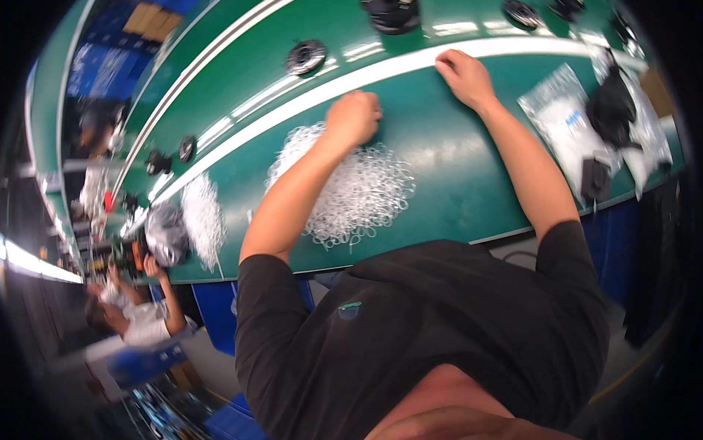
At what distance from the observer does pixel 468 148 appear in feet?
1.16

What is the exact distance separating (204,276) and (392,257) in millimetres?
651

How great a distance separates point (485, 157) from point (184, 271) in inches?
40.05

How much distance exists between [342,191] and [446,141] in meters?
0.21

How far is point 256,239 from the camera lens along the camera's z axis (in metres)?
0.32

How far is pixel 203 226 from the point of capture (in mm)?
589

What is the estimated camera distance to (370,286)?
1.027ft

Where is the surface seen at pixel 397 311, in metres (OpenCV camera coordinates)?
(0.053, 0.104, 0.241)

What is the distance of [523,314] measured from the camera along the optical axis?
16.5 cm

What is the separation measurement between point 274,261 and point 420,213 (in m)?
0.26

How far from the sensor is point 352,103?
32.8 cm

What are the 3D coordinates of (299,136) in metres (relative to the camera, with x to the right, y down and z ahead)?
(-0.110, -0.177, 0.449)

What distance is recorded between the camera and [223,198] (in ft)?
1.89

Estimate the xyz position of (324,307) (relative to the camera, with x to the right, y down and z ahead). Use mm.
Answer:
(-35, 115, 286)

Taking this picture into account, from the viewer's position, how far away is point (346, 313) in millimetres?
254

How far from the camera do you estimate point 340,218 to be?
429 mm
